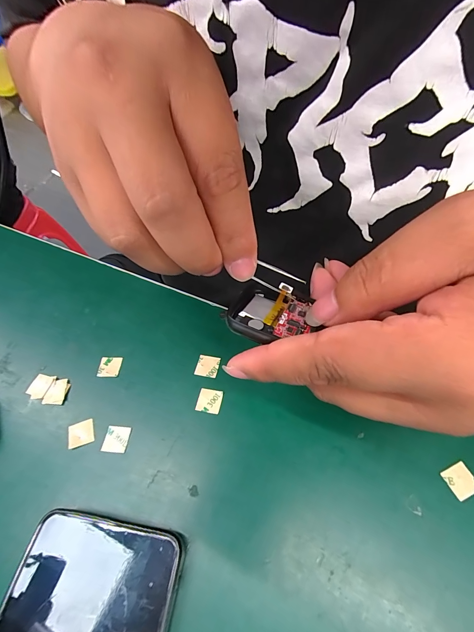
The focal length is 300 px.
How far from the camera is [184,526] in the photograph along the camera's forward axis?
0.526ft

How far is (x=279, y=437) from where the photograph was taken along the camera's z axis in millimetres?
182

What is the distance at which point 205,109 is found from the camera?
112mm

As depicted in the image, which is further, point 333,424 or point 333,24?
point 333,424

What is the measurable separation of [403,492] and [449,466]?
1.26 inches

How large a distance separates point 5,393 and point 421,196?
0.937 feet

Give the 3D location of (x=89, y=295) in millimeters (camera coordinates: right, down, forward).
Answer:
(-123, -16, 259)

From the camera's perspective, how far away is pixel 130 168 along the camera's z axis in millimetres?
105

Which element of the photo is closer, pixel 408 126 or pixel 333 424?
pixel 408 126

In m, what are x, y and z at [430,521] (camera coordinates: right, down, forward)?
(0.101, 0.108, 0.150)

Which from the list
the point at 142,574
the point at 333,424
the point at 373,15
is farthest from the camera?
the point at 333,424

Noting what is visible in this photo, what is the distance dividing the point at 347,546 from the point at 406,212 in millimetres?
177

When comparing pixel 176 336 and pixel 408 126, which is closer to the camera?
pixel 408 126

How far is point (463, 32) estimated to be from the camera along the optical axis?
0.115m

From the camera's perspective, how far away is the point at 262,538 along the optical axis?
154mm

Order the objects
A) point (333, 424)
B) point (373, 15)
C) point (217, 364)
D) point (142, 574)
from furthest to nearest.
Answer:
1. point (217, 364)
2. point (333, 424)
3. point (142, 574)
4. point (373, 15)

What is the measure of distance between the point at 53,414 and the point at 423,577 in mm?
228

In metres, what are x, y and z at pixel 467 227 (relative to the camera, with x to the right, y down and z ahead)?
(0.070, -0.026, 0.091)

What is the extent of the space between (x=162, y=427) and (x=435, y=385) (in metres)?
0.156

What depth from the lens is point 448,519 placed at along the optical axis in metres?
0.150

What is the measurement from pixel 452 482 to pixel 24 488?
9.65 inches

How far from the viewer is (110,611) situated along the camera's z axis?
134 millimetres

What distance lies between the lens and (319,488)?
0.164 meters
